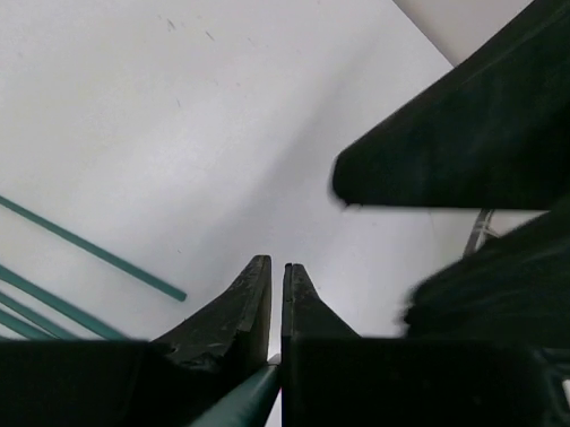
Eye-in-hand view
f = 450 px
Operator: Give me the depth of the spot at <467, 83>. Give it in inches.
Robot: 3.8 inches.
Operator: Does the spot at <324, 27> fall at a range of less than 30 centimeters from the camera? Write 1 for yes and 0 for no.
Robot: 0
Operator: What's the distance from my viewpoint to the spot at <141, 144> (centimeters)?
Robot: 37.4 centimeters.
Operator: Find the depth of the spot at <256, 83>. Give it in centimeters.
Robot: 44.8 centimeters.
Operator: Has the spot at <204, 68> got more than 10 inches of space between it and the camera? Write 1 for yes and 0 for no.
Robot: 1
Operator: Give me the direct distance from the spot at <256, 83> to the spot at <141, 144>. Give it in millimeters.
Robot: 137 millimeters.
